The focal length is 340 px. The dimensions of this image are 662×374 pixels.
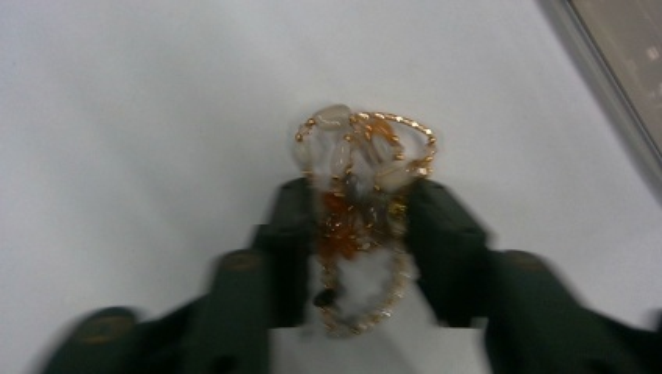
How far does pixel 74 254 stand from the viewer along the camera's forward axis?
113mm

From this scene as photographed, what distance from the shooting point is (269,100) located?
0.109 metres

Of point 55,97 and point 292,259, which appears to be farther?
point 55,97

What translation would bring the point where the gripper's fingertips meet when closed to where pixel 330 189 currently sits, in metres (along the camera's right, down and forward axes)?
(-0.009, -0.006, -0.003)

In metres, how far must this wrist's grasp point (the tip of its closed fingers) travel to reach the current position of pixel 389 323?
0.040

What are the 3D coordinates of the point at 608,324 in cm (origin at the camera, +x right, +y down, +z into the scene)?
(4.4, 2.2, 5.4)

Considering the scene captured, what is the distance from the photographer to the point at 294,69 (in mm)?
109

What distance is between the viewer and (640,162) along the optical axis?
109 millimetres

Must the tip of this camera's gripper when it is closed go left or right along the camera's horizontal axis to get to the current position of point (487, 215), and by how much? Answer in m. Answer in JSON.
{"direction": "right", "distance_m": 0.043}

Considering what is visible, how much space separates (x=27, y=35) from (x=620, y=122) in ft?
0.631

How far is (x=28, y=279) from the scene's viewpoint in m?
0.114

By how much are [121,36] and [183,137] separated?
1.49 inches

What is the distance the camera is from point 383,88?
0.357 ft

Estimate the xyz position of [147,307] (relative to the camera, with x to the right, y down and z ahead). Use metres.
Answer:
(-0.061, 0.041, 0.113)

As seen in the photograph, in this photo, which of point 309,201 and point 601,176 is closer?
point 309,201

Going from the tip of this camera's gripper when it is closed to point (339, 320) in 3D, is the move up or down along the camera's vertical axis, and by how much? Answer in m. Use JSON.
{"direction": "down", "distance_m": 0.038}

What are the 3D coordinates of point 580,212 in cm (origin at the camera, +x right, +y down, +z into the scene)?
(8.2, 0.9, 11.0)

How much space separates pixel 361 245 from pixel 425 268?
34mm

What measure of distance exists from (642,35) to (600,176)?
0.044 metres

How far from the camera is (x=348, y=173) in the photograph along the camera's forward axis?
10.9cm

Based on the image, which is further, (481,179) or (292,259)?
(481,179)

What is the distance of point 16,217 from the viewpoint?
112 millimetres

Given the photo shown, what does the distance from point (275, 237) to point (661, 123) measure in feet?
0.401

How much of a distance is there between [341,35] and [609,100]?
0.088 m

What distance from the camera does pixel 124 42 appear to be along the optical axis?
0.108m
